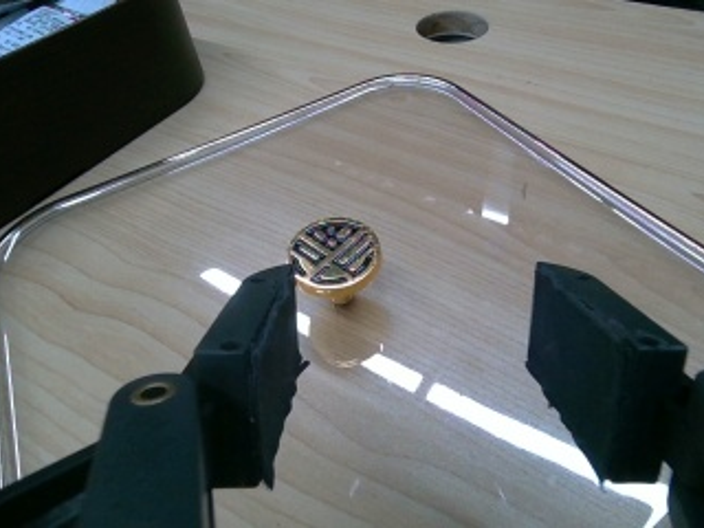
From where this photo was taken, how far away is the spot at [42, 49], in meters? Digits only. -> 0.219
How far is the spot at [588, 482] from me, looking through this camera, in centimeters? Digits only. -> 13.6
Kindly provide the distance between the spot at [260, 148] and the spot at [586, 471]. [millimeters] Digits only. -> 208
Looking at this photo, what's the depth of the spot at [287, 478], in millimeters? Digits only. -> 147
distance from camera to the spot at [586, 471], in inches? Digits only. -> 5.4
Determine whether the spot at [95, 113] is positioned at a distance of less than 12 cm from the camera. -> no
